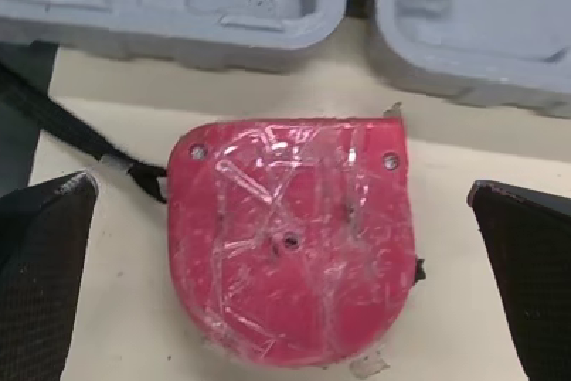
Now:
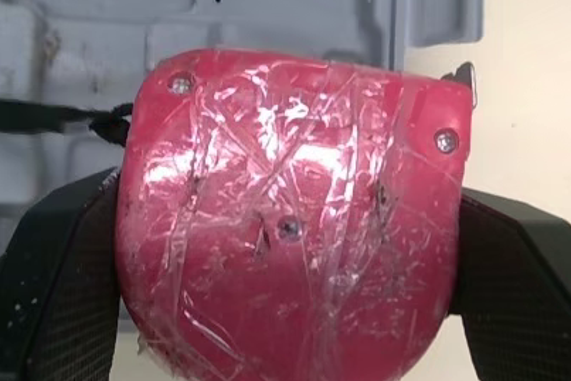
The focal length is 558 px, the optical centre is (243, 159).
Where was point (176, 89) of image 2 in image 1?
moved
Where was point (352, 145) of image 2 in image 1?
moved
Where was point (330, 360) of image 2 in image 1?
moved
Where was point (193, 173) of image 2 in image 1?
moved
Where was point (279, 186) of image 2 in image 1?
moved
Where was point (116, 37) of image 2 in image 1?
out of view
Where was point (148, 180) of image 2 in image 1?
moved
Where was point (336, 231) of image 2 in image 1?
moved
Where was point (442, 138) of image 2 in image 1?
moved
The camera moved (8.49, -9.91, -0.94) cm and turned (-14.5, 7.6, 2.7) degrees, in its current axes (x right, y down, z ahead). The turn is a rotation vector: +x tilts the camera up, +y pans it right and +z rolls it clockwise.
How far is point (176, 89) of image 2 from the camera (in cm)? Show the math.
Match in image 1: it moved, so can't triangulate
Estimated depth ≈ 9.1 cm
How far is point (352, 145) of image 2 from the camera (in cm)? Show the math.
Match in image 1: it moved, so can't triangulate
Estimated depth ≈ 9.0 cm
